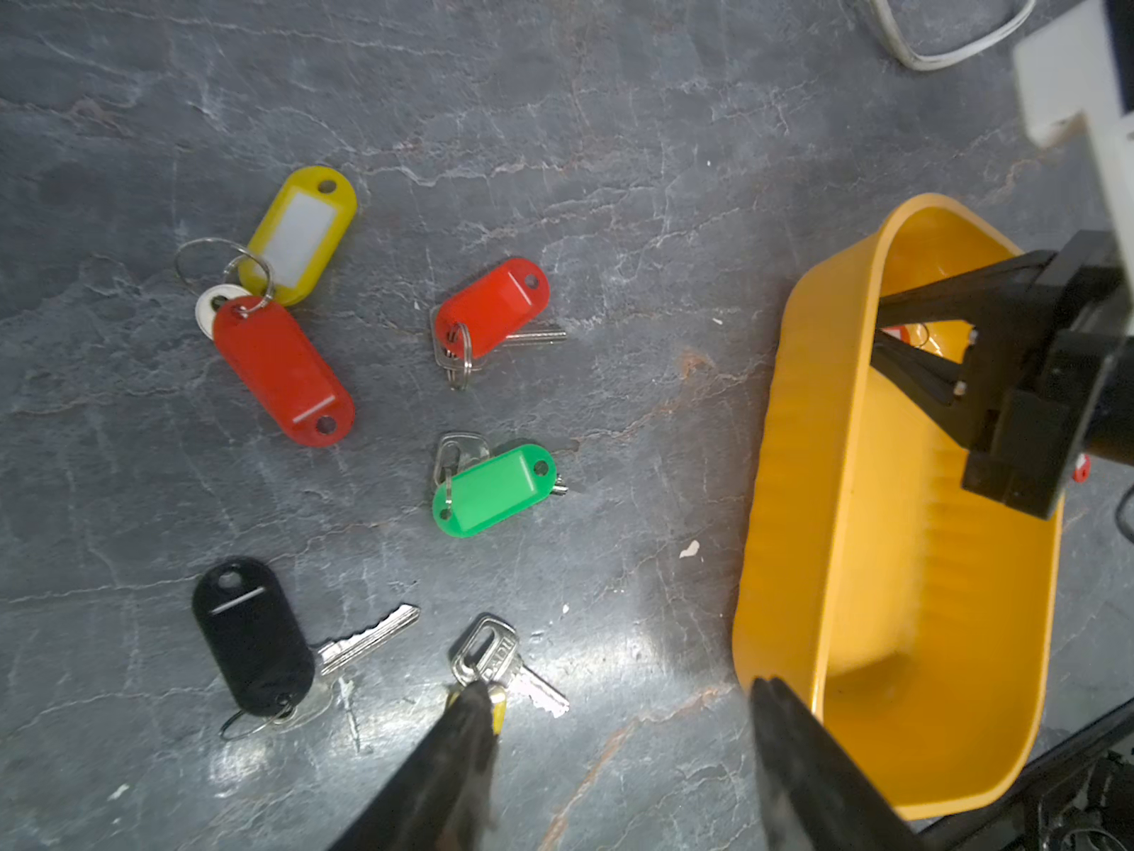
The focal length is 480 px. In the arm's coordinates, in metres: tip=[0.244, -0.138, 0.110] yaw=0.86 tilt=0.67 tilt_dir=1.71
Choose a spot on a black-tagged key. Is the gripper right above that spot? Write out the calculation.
Black-tagged key: at (266, 660)
Going straight down, the gripper lands at: (501, 571)
Offset right in the picture ~ -0.076 m
Offset up in the picture ~ -0.016 m
Picture right, in the arm's axes = (cos(yaw), sin(yaw)) = (cos(0.86), sin(0.86)) = (0.652, 0.758)
Picture up, in the arm's axes = (-sin(yaw), cos(yaw)) = (-0.758, 0.652)
Move = offset right * picture right + offset up * picture up = -0.076 * (0.652, 0.758) + (-0.016) * (-0.758, 0.652) = (-0.037, -0.068) m
Target = tip + move = (0.244, -0.138) + (-0.037, -0.068) = (0.207, -0.206) m
Distance to move = sqrt((-0.037)**2 + (-0.068)**2) = 0.077 m
Lined up (within 0.02 m)? 0.077 >= 0.02, so no
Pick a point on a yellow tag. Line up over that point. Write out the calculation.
Yellow tag: at (298, 235)
Going straight down, the gripper lands at: (501, 571)
Offset right in the picture ~ -0.068 m
Offset up in the picture ~ 0.111 m
Picture right, in the arm's axes = (cos(yaw), sin(yaw)) = (cos(0.86), sin(0.86)) = (0.652, 0.758)
Picture up, in the arm's axes = (-sin(yaw), cos(yaw)) = (-0.758, 0.652)
Move = offset right * picture right + offset up * picture up = -0.068 * (0.652, 0.758) + 0.111 * (-0.758, 0.652) = (-0.128, 0.021) m
Target = tip + move = (0.244, -0.138) + (-0.128, 0.021) = (0.116, -0.117) m
Distance to move = sqrt((-0.128)**2 + 0.021**2) = 0.130 m
Lined up already (within 0.02 m)? 0.130 >= 0.02, so no
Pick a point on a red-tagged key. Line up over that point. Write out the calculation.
Red-tagged key: at (266, 347)
Going straight down, the gripper lands at: (501, 571)
Offset right in the picture ~ -0.075 m
Offset up in the picture ~ 0.077 m
Picture right, in the arm's axes = (cos(yaw), sin(yaw)) = (cos(0.86), sin(0.86)) = (0.652, 0.758)
Picture up, in the arm's axes = (-sin(yaw), cos(yaw)) = (-0.758, 0.652)
Move = offset right * picture right + offset up * picture up = -0.075 * (0.652, 0.758) + 0.077 * (-0.758, 0.652) = (-0.107, -0.007) m
Target = tip + move = (0.244, -0.138) + (-0.107, -0.007) = (0.137, -0.145) m
Distance to move = sqrt((-0.107)**2 + (-0.007)**2) = 0.107 m
Lined up already (within 0.02 m)? 0.107 >= 0.02, so no
